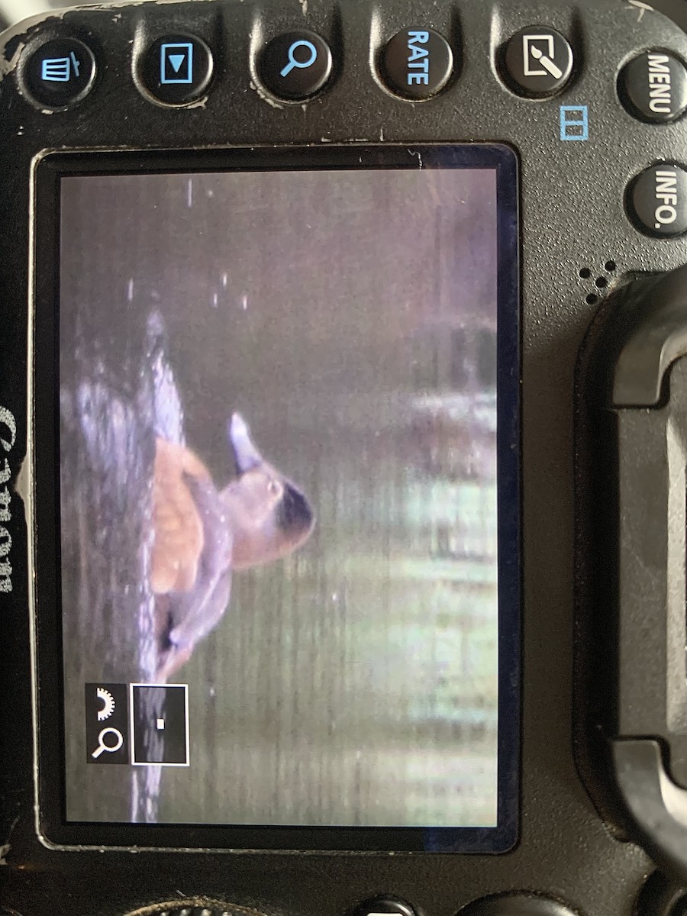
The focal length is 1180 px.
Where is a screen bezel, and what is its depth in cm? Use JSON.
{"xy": [50, 501], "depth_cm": 11.9}
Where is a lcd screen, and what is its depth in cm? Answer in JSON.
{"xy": [288, 493], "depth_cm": 11.7}
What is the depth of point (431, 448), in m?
0.12
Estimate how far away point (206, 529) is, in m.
0.12
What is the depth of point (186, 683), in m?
0.12
